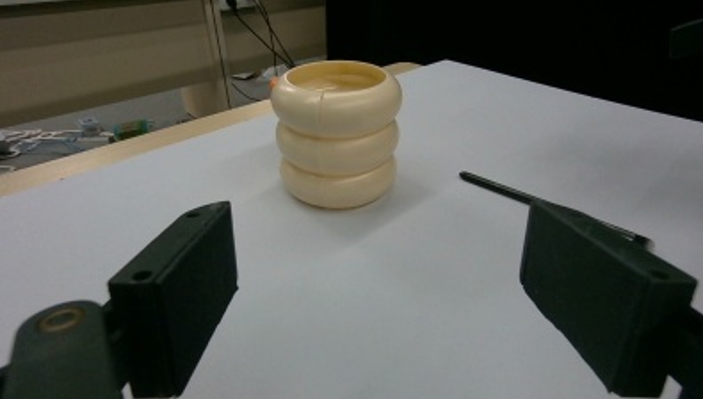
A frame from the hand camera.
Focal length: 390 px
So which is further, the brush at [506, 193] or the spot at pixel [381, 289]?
brush at [506, 193]
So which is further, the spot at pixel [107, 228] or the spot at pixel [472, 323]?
spot at pixel [107, 228]
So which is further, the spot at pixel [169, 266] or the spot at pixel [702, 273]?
spot at pixel [702, 273]
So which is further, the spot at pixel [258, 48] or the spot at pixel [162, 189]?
spot at pixel [258, 48]
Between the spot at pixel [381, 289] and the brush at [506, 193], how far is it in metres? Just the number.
0.159
